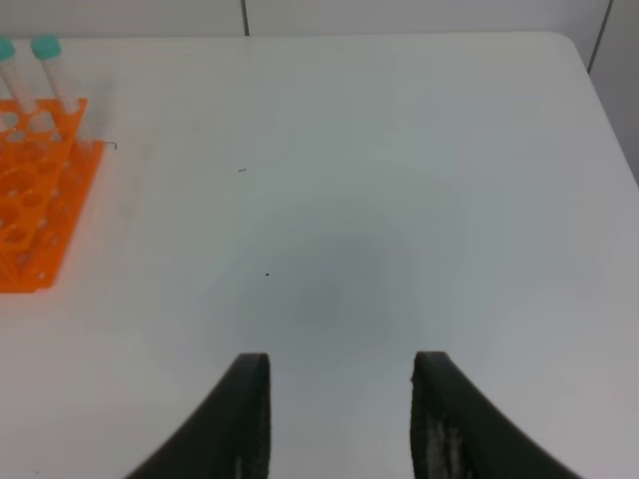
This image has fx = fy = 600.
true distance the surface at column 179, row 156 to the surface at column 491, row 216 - 287 mm.
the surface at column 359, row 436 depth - 381 mm.
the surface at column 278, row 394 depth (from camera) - 401 mm.
